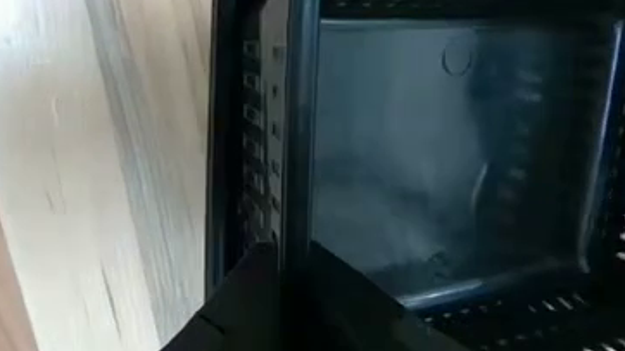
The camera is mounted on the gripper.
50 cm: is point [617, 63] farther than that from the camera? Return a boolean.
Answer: false
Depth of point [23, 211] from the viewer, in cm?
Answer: 18.0
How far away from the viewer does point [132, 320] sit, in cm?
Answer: 20.3
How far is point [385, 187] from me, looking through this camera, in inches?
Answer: 8.0
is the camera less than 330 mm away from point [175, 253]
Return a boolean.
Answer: true
